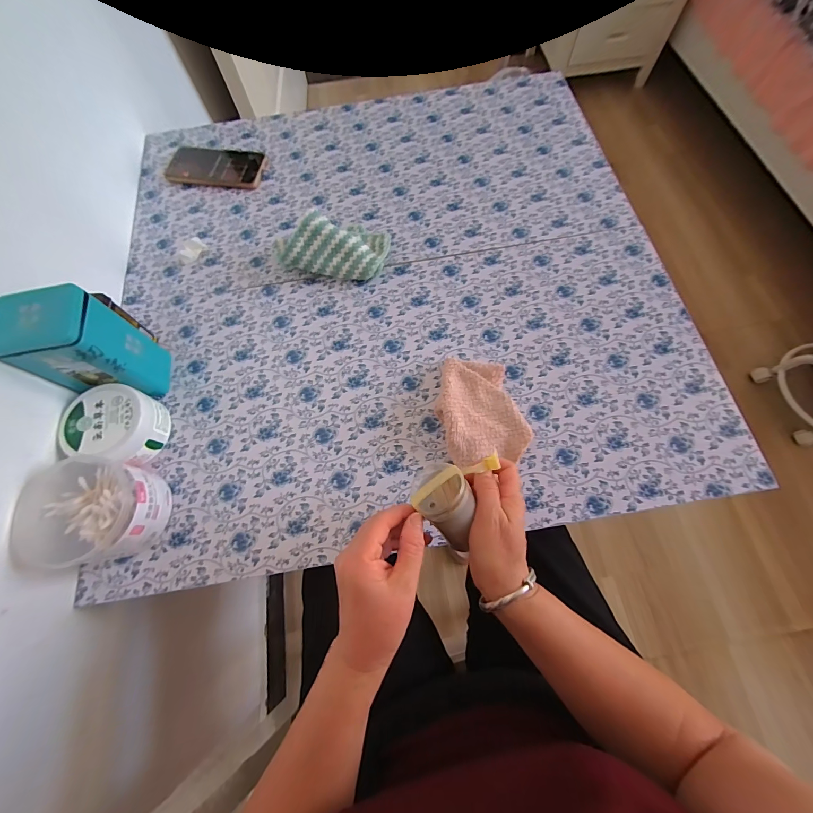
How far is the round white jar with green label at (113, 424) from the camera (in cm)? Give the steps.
Edges: (58, 424), (171, 424)
Physical size across the line of sight: about 13.4 cm
Size in the image = 171 - 58 = 113 px
Focal length: about 350 px
Distance = focal length * physical size / size in the image = 350 * 13.4 / 113 = 41.5 cm
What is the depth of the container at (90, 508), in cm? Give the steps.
Edges: (9, 529), (172, 497)
Physical size across the line of sight: about 17.8 cm
Size in the image = sqrt((172 - 9)^2 + (529 - 497)^2) = 166 px
Distance = focal length * physical size / size in the image = 350 * 17.8 / 166 = 37.5 cm
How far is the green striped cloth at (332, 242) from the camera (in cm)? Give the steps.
Edges: (280, 238), (381, 270)
Physical size across the line of sight: about 15.1 cm
Size in the image = sqrt((381 - 280)^2 + (270 - 238)^2) = 106 px
Distance = focal length * physical size / size in the image = 350 * 15.1 / 106 = 49.9 cm
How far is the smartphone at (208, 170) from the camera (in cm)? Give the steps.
Edges: (167, 165), (262, 171)
Physical size across the line of sight: about 16.2 cm
Size in the image = sqrt((262 - 167)^2 + (171 - 165)^2) = 95 px
Distance = focal length * physical size / size in the image = 350 * 16.2 / 95 = 59.7 cm
